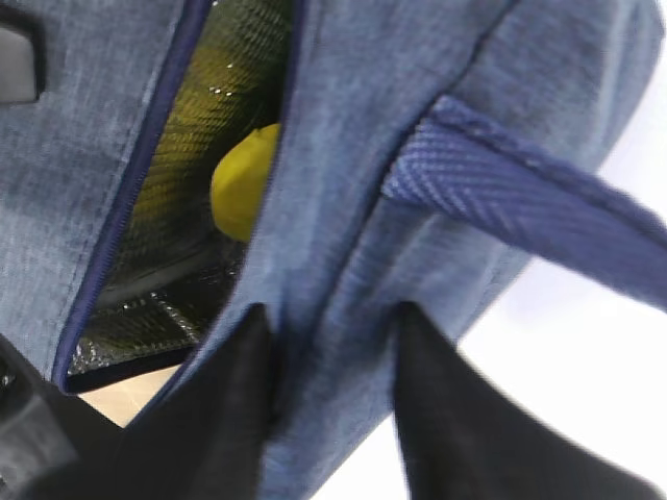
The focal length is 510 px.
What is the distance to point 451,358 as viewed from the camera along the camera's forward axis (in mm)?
91

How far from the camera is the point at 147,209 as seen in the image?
20.6 centimetres

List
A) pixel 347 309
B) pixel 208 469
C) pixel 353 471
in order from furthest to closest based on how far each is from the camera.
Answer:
pixel 353 471, pixel 347 309, pixel 208 469

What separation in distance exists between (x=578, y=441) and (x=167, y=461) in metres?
0.26

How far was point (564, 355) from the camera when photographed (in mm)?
258

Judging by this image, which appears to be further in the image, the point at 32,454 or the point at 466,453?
the point at 32,454

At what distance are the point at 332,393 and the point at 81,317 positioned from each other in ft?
0.27

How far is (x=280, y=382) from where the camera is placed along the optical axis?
11.2 cm

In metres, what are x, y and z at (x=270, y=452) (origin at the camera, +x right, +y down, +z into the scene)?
(-0.014, 0.047, 0.109)

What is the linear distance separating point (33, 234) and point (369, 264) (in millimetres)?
95

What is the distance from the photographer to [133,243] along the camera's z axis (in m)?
0.21

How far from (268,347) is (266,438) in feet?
0.06

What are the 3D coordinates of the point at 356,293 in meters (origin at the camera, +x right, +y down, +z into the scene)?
(0.005, 0.013, 0.110)

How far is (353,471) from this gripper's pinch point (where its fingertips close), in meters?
0.24

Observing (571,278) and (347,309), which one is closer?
(347,309)

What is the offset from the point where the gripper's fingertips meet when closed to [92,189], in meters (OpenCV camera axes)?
(-0.064, -0.037, 0.017)

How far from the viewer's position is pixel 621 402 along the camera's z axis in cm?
24.7

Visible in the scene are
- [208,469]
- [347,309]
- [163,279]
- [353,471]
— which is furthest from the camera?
[353,471]

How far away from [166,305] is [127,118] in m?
0.12

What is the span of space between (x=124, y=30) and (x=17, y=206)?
0.06 metres

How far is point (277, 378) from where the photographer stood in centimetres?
11.1

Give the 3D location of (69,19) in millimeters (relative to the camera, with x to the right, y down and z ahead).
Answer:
(-60, -48, 116)

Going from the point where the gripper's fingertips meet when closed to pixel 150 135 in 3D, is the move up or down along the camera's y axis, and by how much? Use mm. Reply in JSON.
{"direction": "up", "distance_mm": 51}

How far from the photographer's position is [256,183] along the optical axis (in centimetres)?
20.7

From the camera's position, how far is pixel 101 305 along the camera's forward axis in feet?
0.64

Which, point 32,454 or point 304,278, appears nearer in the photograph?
point 304,278

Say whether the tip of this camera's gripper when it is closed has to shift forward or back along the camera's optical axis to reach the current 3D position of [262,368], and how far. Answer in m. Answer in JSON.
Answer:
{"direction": "back", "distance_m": 0.026}
